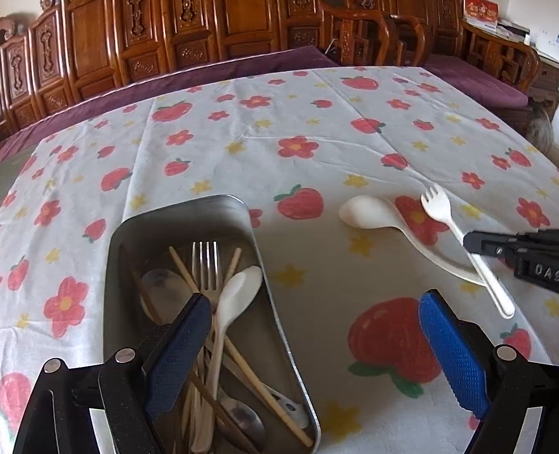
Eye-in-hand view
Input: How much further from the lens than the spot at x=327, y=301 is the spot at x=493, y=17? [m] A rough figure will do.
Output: 0.77 metres.
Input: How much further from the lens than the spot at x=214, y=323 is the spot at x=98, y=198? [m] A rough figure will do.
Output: 0.14 metres.
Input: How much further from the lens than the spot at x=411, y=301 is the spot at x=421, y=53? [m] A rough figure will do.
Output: 0.45 metres.
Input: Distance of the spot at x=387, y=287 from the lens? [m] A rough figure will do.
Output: 0.23 metres.
